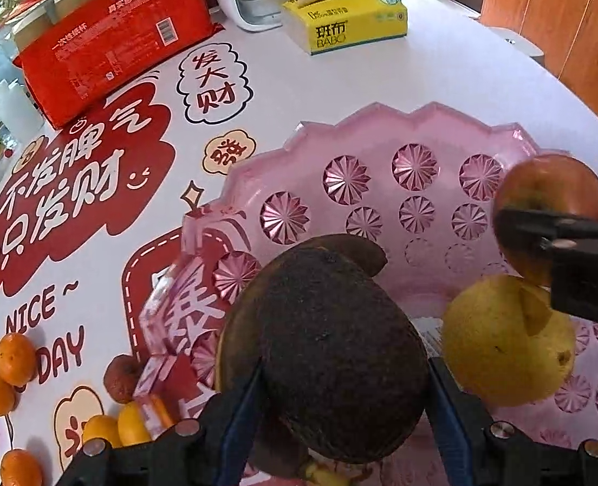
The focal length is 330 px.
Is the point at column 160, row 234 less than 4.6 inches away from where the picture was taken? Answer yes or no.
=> No
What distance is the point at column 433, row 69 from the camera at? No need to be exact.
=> Its depth is about 13 inches.
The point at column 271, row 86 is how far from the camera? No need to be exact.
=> 13 inches, roughly.
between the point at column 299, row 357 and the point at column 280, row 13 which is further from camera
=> The point at column 280, row 13 is deeper.
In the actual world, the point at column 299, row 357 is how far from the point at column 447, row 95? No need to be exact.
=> Around 12 inches.
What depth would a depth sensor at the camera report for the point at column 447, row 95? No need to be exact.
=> That's 11 inches.
